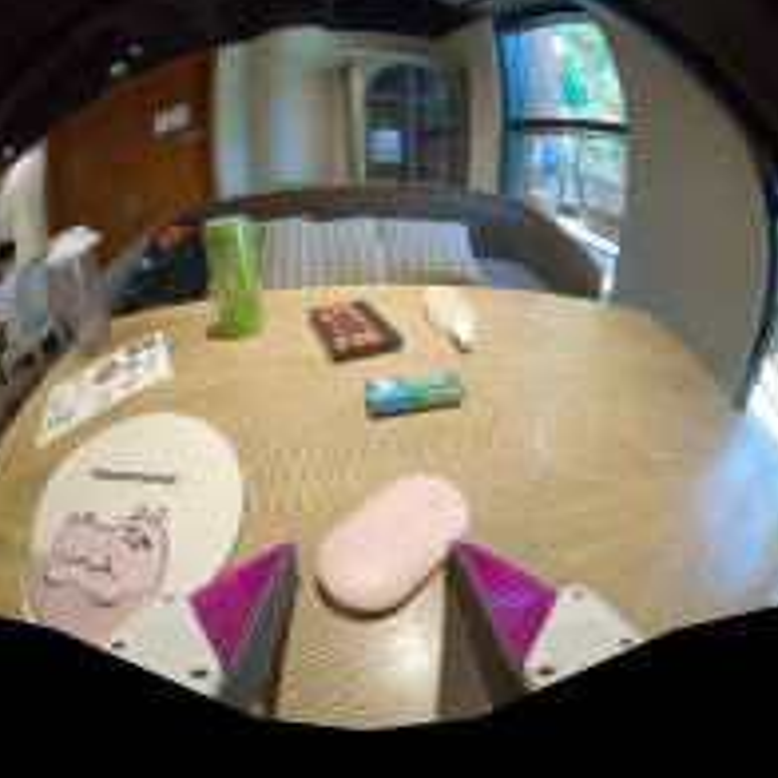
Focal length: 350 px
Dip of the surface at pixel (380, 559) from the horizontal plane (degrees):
6
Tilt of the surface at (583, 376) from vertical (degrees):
90
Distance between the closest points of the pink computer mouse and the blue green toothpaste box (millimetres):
90
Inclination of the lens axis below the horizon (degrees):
37
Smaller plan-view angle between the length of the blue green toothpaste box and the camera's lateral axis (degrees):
13
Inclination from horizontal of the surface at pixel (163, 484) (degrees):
0
